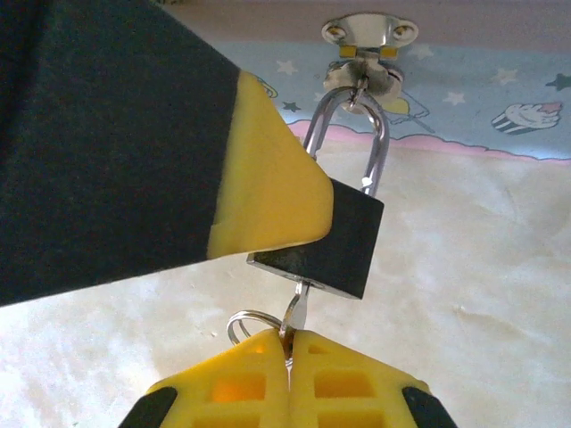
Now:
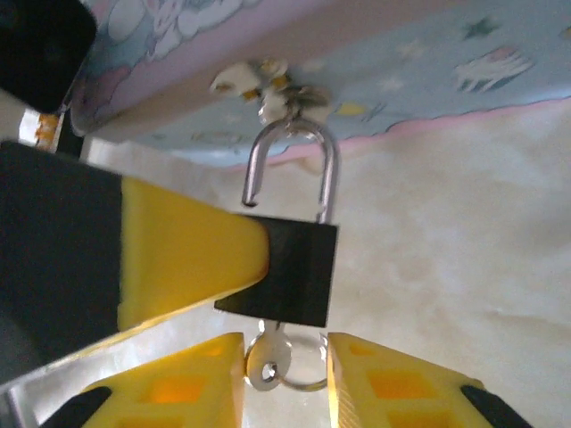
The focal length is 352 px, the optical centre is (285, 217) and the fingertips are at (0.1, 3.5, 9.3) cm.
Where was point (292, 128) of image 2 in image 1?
[358, 100]
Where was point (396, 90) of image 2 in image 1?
[454, 105]
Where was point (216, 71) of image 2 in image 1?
[354, 12]
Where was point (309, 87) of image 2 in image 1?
[395, 69]
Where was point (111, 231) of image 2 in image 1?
[218, 131]
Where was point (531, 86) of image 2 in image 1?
[531, 142]
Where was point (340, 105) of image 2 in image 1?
[396, 98]
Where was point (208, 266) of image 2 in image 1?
[293, 207]
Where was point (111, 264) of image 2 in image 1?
[213, 170]
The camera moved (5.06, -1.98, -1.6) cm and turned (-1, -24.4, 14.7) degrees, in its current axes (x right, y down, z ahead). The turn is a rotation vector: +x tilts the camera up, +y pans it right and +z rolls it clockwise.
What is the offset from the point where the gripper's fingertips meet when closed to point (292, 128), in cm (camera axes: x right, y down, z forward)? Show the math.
In image 1: (358, 100)
Lens distortion: small
Corrected for the turn = (358, 100) rotated by (1, 24.4, -14.7) degrees = (497, 31)
Shift in x = 497 - 292 = 205 px
Pixels from centre = 497 - 285 = 212 px
Depth = (focal length × move right - pixels from centre × move ahead) / shift = (352 × 5.06 - 212 × (-1.6)) / 205 = (1781.12 - (-339.2)) / 205 = 2120.32 / 205 = 10.3 cm
Right of the camera = (x - centre x) × depth / focal length = (292 - 285) × 10.3 / 352 = 0.2 cm
Down from the camera = (y - centre y) × depth / focal length = (128 - 217) × 10.3 / 352 = -2.6 cm
Offset = (right, down, depth) - fingertips = (0.2, -2.6, 10.3) - (0.1, 3.5, 9.3) = (0.1, -6.1, 1.0) cm
Would closing now pinch that exact spot? no
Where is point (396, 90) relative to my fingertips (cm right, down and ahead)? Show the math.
In image 1: (454, 105)
Lens distortion: small
Corrected for the turn = (454, 105) rotated by (1, 24.4, -14.7) degrees = (648, -23)
Shift in x = 648 - 396 = 252 px
Pixels from centre = 648 - 285 = 363 px
Depth = (focal length × move right - pixels from centre × move ahead) / shift = (352 × 5.06 - 363 × (-1.6)) / 252 = (1781.12 - (-580.8)) / 252 = 2361.92 / 252 = 9.4 cm
Right of the camera = (x - centre x) × depth / focal length = (396 - 285) × 9.4 / 352 = 3.0 cm
Down from the camera = (y - centre y) × depth / focal length = (90 - 217) × 9.4 / 352 = -3.4 cm
Offset = (right, down, depth) - fingertips = (3.0, -3.4, 9.4) - (0.1, 3.5, 9.3) = (2.9, -6.9, 0.1) cm
Would closing now pinch that exact spot? no
